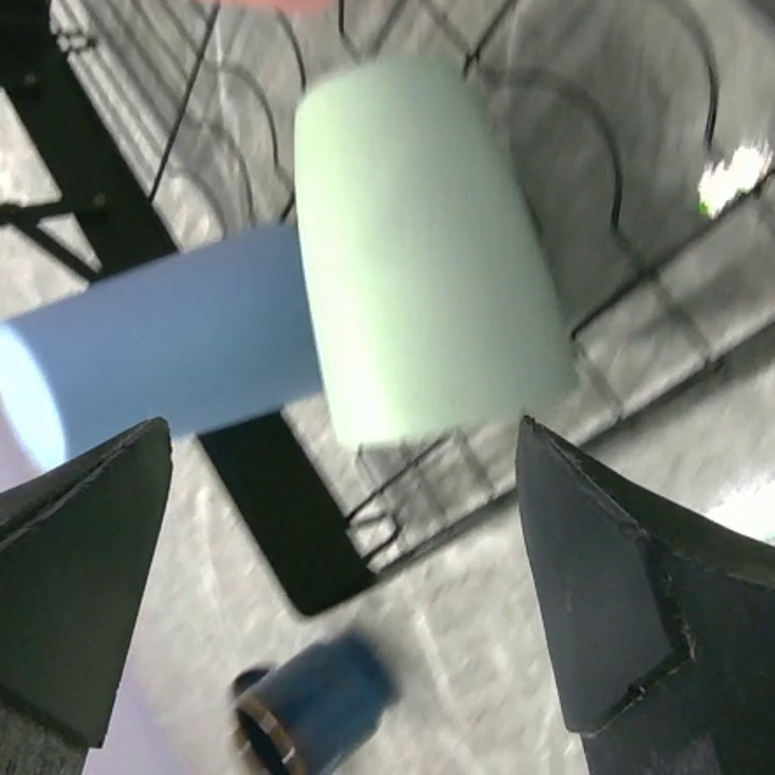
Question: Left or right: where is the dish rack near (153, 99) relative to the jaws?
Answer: Left

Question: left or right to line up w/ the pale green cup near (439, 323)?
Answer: Right

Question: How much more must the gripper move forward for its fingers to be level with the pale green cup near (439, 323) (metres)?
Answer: Approx. 0.041 metres

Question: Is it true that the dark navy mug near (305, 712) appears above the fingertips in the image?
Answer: No

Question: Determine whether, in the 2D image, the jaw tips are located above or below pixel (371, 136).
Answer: Below

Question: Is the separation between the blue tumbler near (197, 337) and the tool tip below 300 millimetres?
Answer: Yes

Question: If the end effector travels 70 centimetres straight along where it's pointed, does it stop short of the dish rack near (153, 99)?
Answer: No

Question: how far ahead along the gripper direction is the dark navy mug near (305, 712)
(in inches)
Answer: Approx. 0.3 inches

